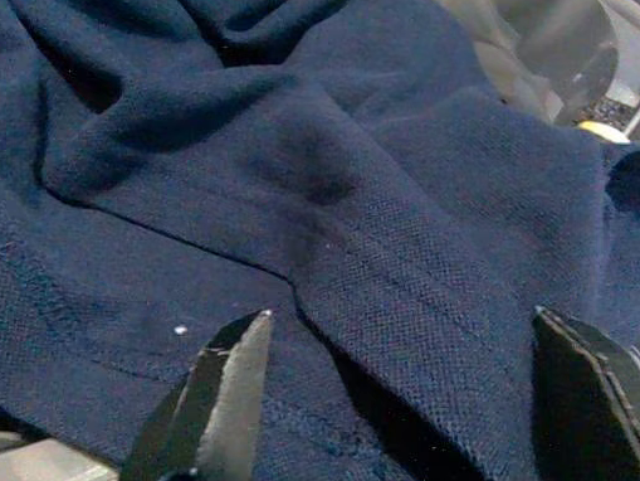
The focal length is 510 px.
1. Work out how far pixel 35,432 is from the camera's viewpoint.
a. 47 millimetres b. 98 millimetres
b
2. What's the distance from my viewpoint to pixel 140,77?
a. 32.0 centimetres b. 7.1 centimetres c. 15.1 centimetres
c
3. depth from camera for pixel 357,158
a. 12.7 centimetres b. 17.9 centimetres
a
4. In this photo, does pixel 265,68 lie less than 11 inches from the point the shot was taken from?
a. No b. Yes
b
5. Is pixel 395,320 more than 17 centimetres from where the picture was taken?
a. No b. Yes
a
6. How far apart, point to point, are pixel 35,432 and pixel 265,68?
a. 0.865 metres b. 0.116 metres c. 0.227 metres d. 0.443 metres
b
